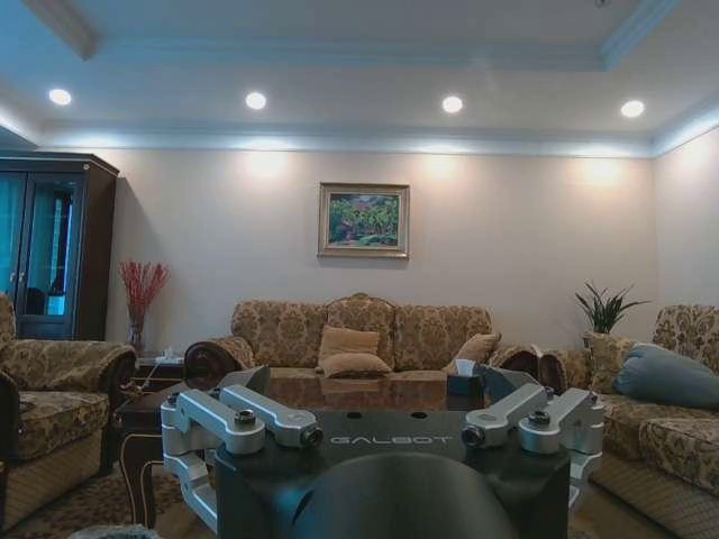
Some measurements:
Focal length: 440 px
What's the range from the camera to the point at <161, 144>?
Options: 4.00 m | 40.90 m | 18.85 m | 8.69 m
4.00 m
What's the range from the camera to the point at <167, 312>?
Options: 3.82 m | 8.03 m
3.82 m
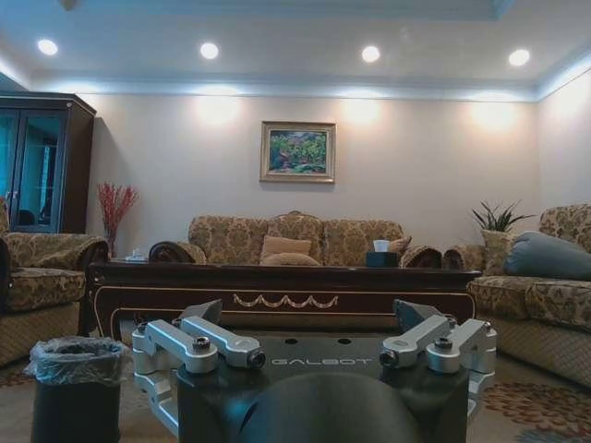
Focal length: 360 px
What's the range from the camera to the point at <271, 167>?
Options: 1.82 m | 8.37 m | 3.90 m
3.90 m
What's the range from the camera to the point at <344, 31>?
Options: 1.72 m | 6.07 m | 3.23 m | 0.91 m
3.23 m
